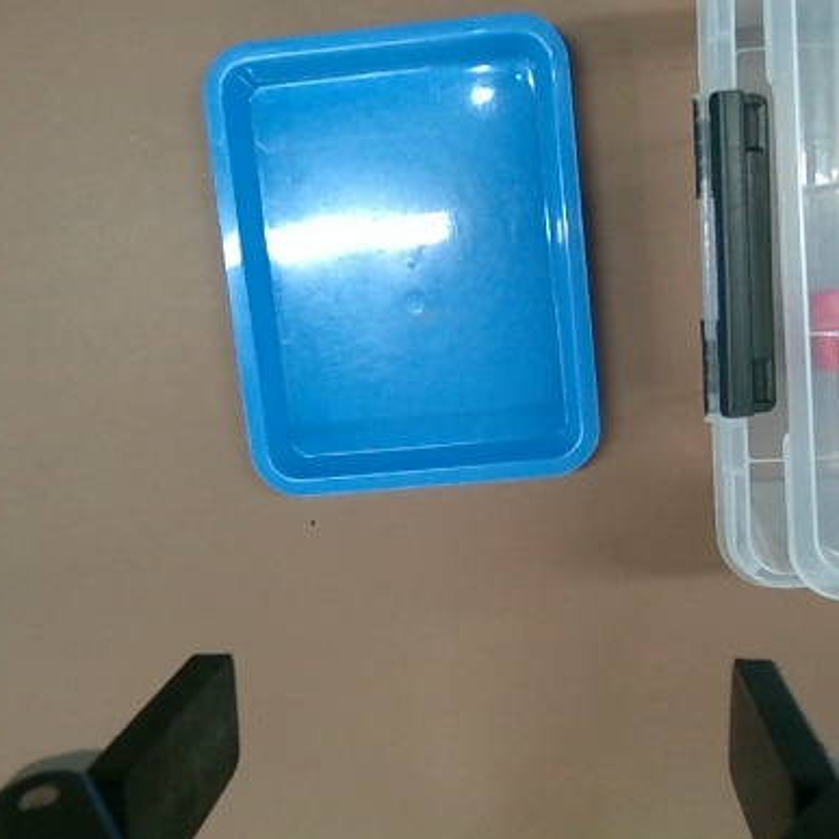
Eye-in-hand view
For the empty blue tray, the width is twenty-six centimetres.
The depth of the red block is forty-nine centimetres.
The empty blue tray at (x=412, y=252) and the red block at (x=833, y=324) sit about thirty-one centimetres from each other.
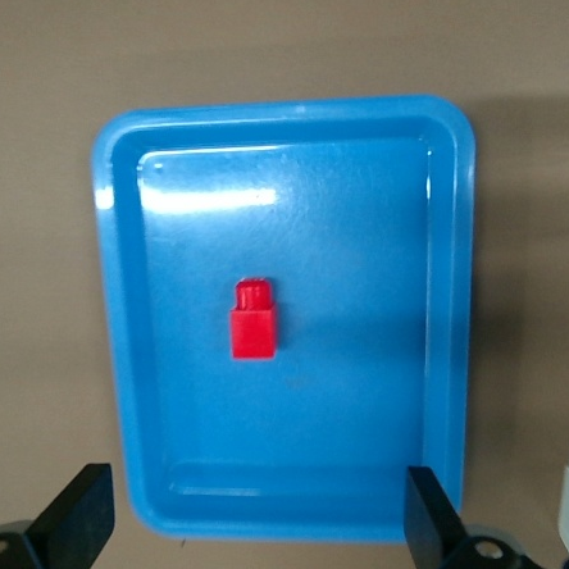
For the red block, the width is three centimetres.
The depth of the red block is thirty-six centimetres.
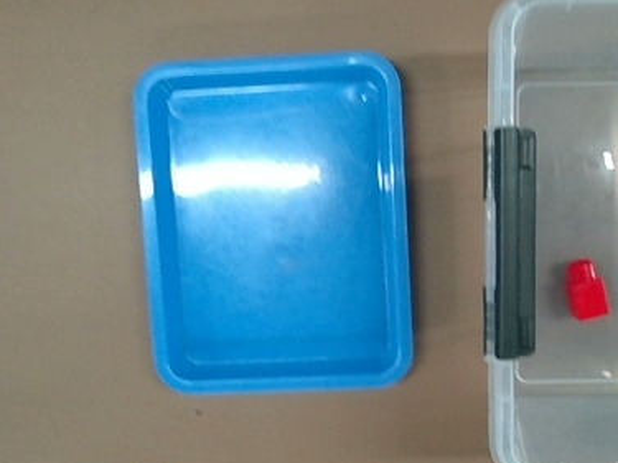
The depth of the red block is sixty-two centimetres.
